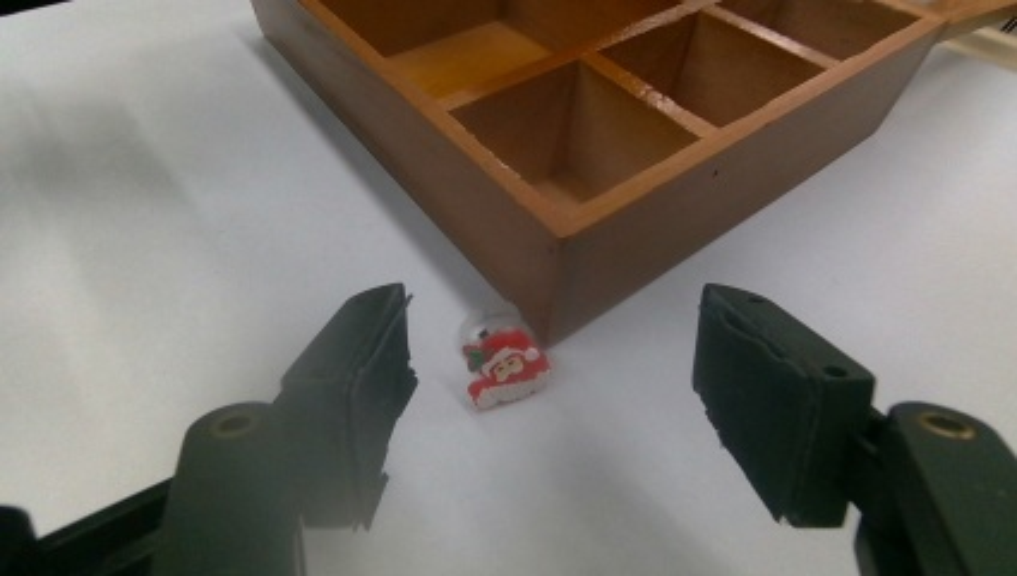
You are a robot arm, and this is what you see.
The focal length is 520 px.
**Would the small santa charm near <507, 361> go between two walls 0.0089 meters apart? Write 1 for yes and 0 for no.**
0

